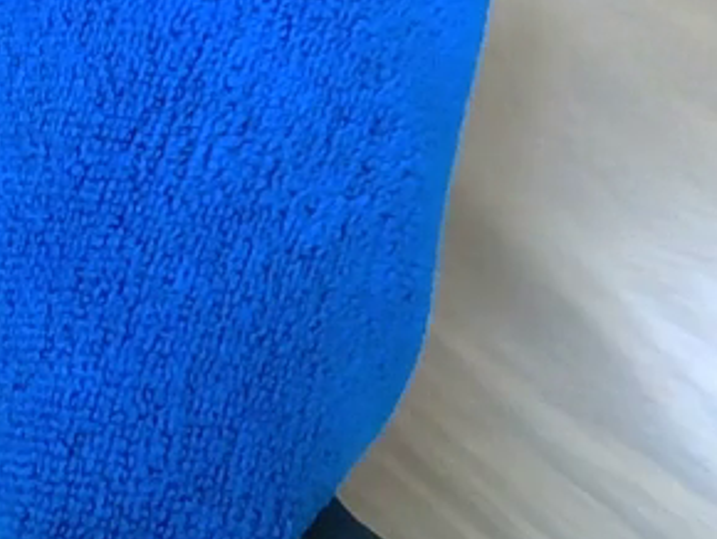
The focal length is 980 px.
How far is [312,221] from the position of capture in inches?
3.63

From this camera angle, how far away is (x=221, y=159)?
89 millimetres

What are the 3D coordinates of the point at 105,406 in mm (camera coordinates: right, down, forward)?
(-23, 12, 86)

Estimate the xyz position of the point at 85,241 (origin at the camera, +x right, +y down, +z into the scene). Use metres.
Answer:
(-0.025, -0.003, 0.086)

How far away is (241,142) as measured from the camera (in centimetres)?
9.0

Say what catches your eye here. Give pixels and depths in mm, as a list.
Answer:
- blue towel (208, 174): 89 mm

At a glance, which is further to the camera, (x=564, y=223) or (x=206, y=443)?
(x=564, y=223)

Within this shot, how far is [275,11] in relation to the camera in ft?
0.30

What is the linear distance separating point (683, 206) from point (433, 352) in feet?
0.19

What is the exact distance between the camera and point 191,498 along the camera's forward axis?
0.09m

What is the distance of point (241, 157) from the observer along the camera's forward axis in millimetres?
90

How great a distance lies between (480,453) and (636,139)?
7.3cm

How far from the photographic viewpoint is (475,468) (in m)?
0.22

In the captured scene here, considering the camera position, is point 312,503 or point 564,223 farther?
point 564,223

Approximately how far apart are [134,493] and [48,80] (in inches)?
1.51

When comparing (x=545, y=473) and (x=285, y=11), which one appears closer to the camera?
(x=285, y=11)

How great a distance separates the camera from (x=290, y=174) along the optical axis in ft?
0.30
